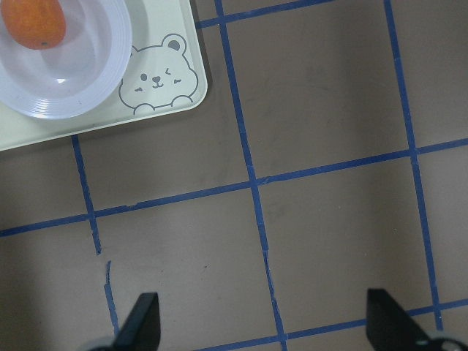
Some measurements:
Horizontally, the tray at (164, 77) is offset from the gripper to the left.
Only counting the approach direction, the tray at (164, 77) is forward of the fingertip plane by 35 cm.
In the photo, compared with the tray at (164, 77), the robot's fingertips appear lower.
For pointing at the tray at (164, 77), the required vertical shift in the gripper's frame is up.
